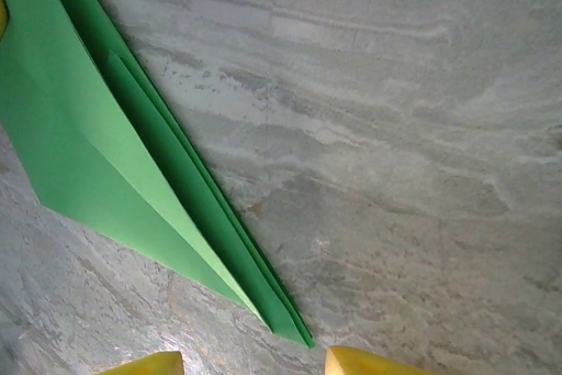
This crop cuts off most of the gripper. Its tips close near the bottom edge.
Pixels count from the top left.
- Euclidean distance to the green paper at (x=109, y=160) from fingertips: 86 mm
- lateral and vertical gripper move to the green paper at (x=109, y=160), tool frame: 48 mm to the left, then 25 mm up
